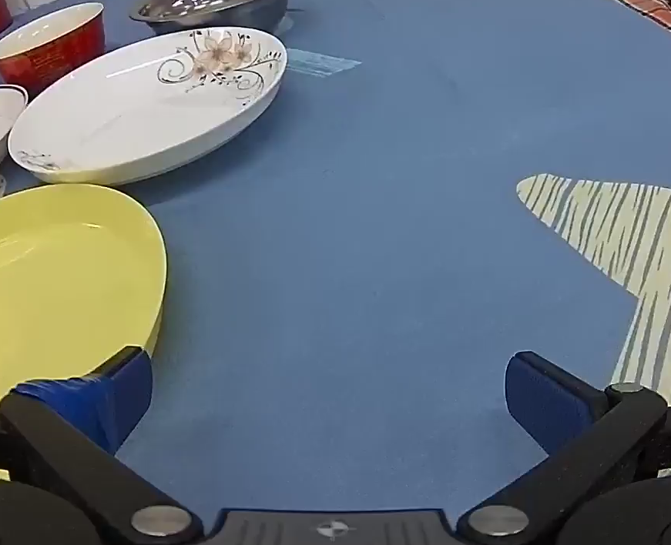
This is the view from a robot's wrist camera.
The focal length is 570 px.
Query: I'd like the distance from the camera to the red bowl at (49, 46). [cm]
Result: approximately 37.0 cm
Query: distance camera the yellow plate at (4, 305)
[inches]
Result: approximately 9.4 in
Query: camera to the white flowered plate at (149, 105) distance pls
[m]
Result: approximately 0.363 m
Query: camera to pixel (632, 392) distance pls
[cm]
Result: approximately 9.0 cm
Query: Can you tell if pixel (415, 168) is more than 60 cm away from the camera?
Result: nope
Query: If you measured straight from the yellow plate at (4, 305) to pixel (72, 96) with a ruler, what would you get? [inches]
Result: approximately 7.1 in
